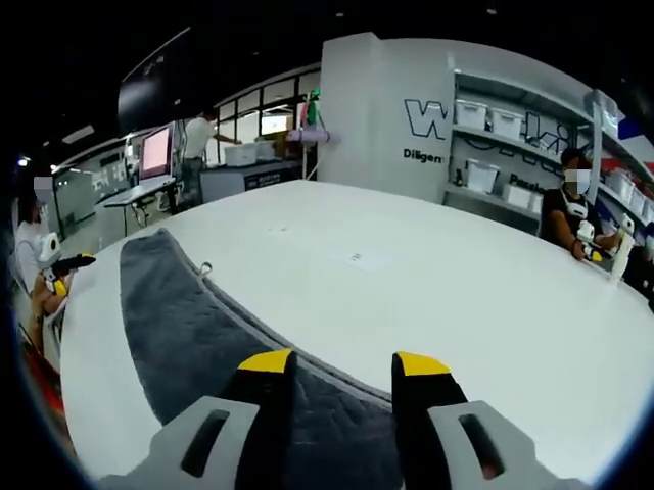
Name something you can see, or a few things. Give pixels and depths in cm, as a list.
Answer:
- towel (169,316): 21.5 cm

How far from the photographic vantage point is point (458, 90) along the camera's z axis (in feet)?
5.062

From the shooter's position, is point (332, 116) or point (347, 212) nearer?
point (347, 212)

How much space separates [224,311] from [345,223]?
15.35 inches

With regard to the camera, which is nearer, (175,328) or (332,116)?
(175,328)

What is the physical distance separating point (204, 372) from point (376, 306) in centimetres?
22.8

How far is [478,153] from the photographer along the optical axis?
1806 mm

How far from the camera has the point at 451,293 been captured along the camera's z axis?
313 millimetres

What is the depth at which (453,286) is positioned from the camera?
0.328 meters

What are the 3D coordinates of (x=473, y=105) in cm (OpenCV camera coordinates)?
(110.3, -123.0, 119.6)

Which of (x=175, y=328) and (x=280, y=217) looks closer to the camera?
(x=175, y=328)

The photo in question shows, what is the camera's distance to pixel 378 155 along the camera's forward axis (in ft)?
8.017

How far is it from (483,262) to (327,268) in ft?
1.122

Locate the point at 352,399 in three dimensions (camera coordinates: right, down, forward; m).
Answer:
(0.011, 0.125, 0.156)

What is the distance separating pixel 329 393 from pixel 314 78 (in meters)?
4.128

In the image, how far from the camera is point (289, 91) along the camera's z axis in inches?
122.81

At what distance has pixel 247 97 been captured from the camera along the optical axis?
364.0cm

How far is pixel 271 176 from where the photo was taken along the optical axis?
7.683ft
